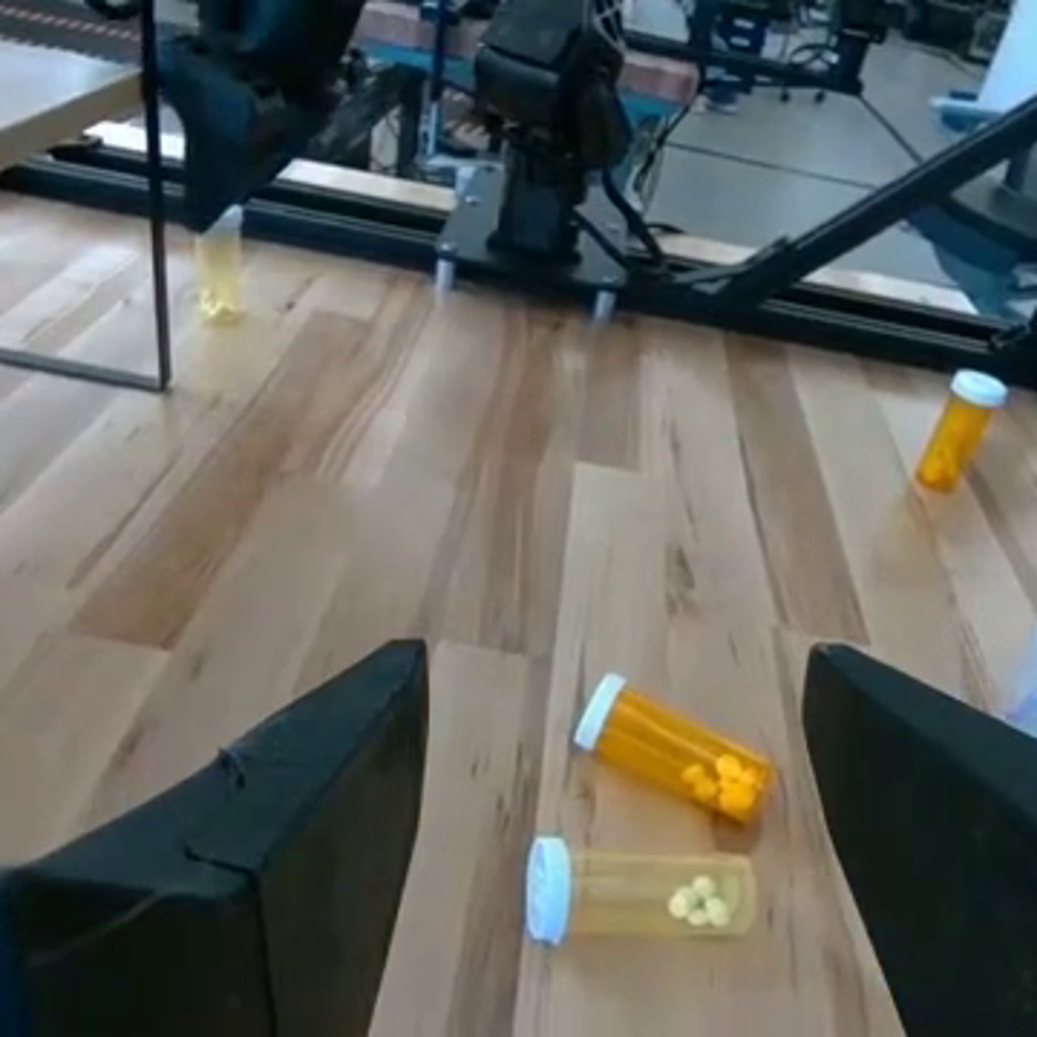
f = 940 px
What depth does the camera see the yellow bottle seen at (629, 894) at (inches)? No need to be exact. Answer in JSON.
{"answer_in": 10}
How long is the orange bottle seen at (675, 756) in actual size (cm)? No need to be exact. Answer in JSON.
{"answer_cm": 6}
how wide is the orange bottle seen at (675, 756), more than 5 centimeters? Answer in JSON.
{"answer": false}
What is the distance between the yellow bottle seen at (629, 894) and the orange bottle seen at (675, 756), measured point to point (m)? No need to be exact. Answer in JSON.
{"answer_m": 0.05}
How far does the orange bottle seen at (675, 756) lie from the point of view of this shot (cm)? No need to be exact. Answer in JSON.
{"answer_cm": 30}
